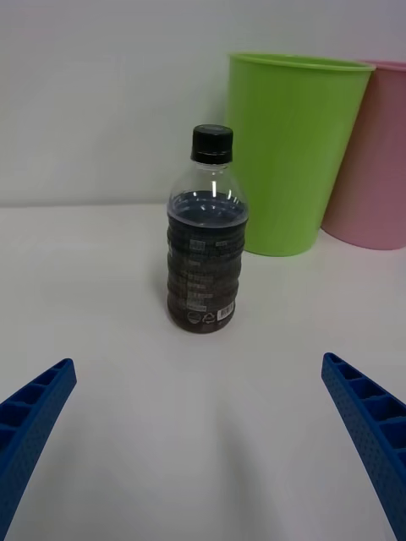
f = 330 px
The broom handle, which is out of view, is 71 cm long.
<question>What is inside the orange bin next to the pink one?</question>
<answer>The bin next to the pink one is green, not orange, and its contents can't be seen.</answer>
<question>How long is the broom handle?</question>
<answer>71 cm</answer>
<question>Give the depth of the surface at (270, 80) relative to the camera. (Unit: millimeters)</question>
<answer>332</answer>
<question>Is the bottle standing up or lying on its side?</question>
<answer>The bottle is standing upright.</answer>
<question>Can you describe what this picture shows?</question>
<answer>A bottle of dark liquid stands on a white surface in front of a green bin and a pink bin, with blue gripper fingers at the left and right edges.</answer>
